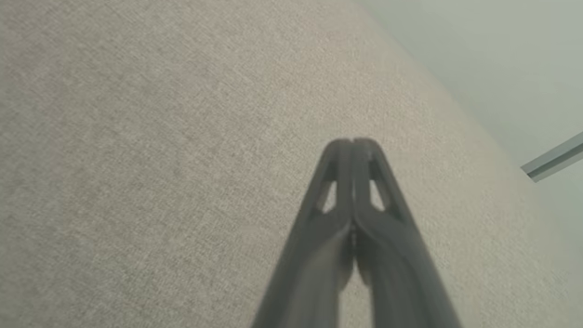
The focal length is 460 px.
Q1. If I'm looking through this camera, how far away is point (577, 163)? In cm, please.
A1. 90.1 centimeters

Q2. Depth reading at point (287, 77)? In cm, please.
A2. 29.8 centimeters

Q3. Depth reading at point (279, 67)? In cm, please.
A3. 29.8 centimeters

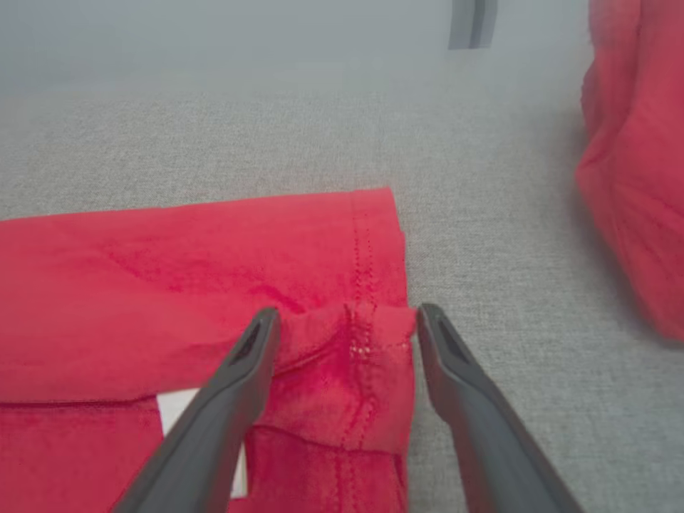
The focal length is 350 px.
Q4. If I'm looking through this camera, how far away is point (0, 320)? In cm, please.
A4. 12.7 centimeters

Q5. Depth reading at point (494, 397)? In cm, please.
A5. 7.1 centimeters

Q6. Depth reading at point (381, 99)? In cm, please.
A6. 24.3 centimeters

